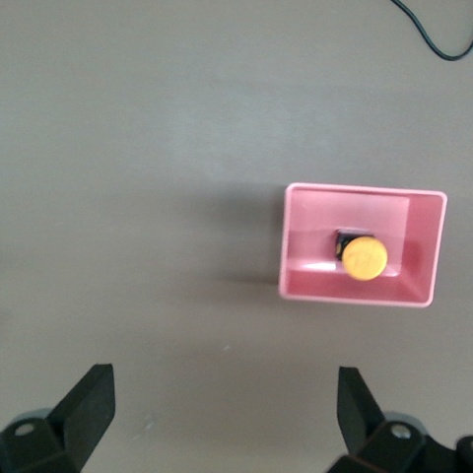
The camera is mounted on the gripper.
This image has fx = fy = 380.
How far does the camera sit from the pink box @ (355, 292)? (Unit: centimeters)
approximately 38 centimeters
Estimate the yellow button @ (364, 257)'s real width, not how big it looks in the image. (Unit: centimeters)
approximately 4 centimeters
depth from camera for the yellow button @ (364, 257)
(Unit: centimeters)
approximately 34 centimeters
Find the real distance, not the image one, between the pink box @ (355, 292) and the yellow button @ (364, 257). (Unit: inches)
approximately 2 inches
